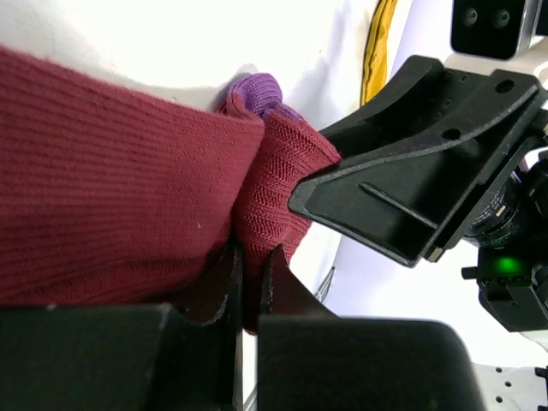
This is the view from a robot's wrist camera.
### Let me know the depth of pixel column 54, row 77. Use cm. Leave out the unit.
5.9

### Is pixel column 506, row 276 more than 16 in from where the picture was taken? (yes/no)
no

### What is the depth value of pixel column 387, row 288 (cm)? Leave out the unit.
79.0

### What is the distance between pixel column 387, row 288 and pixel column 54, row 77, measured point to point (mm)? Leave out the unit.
823

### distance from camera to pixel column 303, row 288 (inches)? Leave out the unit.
3.6

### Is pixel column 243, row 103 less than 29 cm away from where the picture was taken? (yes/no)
yes

